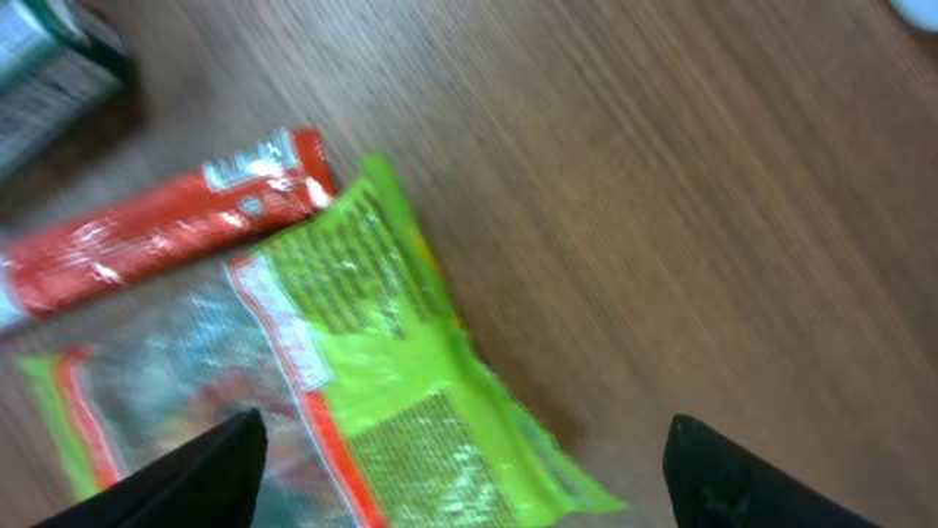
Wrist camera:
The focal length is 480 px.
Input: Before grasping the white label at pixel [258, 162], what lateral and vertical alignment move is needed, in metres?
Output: 0.078 m to the left; 0.032 m up
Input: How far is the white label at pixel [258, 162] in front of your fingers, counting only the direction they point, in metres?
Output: 0.105 m
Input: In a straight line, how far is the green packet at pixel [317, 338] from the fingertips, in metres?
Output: 0.083 m
